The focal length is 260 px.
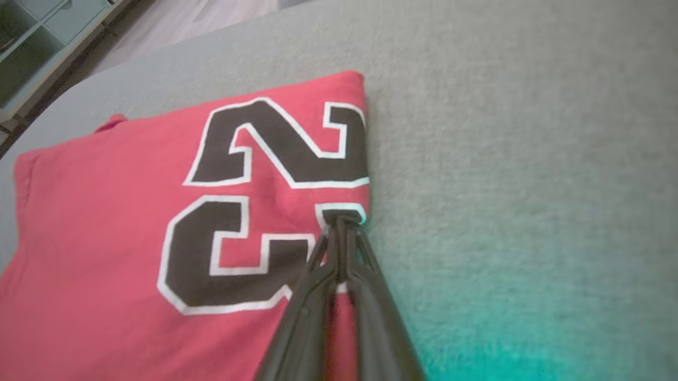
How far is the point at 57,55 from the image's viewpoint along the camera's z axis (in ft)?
4.684

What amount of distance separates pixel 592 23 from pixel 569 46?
2.3 centimetres

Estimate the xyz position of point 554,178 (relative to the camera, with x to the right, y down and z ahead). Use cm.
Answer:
(7.5, -1.2, 8.9)

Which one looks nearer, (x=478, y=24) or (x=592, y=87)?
(x=592, y=87)

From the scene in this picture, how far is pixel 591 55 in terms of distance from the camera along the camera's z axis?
10.7 cm

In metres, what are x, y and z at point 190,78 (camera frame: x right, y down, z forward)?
(-0.130, -0.117, 0.225)

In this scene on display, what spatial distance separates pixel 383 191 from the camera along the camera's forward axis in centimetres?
10.6

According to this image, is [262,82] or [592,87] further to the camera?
[262,82]

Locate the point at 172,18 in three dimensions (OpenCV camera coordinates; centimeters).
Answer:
(-111.5, -129.1, 167.7)

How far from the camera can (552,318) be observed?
2.89 inches

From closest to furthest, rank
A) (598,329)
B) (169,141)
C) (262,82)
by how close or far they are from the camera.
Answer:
(598,329) < (169,141) < (262,82)

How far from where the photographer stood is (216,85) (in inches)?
7.77

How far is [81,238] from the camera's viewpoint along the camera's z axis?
11.0 cm

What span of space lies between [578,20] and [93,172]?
255mm

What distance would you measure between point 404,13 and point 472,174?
0.135 metres

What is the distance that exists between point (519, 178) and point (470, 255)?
0.113ft

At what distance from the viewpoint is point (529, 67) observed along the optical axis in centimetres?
11.3

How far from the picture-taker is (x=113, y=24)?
1.834 meters

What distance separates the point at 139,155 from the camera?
126mm

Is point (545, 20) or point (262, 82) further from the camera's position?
point (262, 82)

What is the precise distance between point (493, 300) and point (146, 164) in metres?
0.152

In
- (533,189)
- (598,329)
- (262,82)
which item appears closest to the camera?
(598,329)

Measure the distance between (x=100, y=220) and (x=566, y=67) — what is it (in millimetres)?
213
